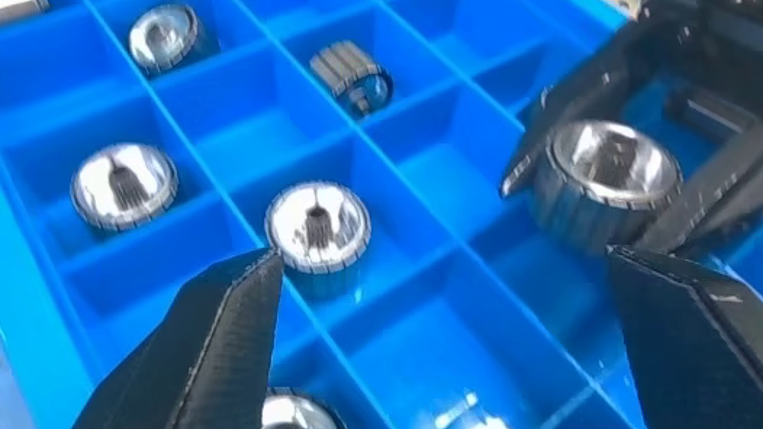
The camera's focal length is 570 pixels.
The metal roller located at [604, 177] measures thirty millimetres across.
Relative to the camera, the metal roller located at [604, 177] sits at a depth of one hundred fifty millimetres.
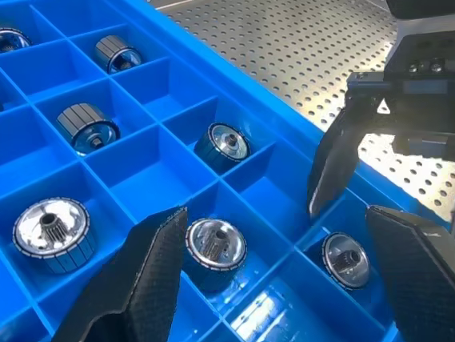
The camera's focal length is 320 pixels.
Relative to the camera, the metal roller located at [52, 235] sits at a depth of one hundred fifty-one millimetres.
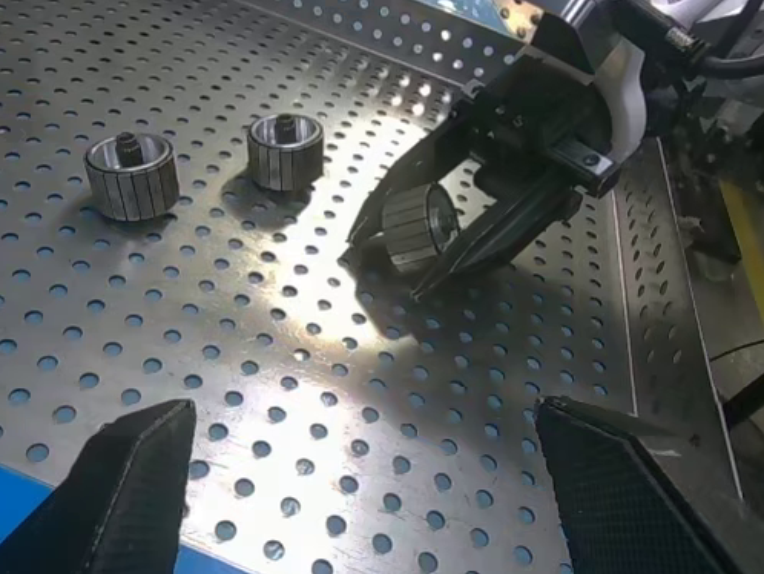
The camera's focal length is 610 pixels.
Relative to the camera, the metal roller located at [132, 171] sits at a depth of two hundred thirty-five millimetres.
